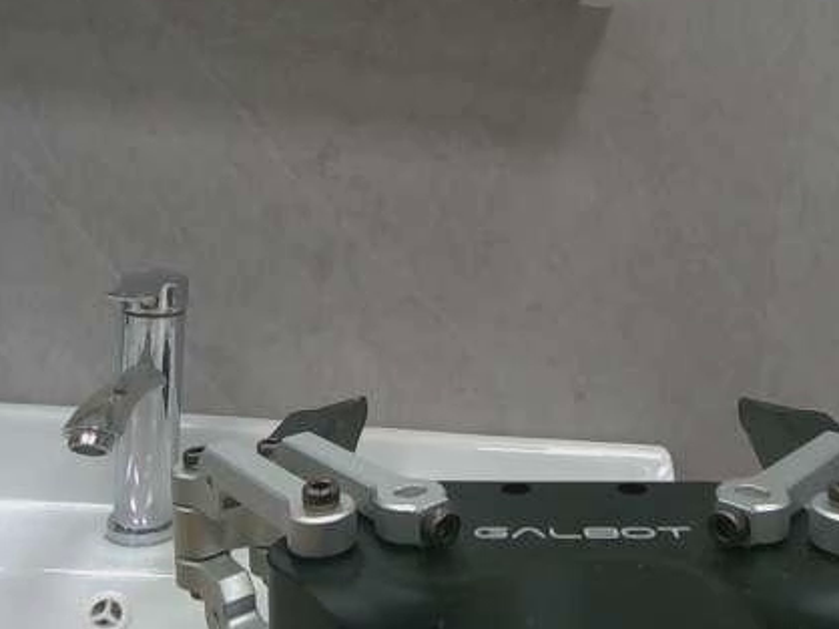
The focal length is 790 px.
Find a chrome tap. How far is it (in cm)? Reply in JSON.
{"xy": [117, 429], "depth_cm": 46.3}
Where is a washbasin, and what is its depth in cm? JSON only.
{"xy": [19, 609], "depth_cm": 50.4}
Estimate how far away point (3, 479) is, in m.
0.589
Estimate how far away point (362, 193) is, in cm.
63.7
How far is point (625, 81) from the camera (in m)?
0.656
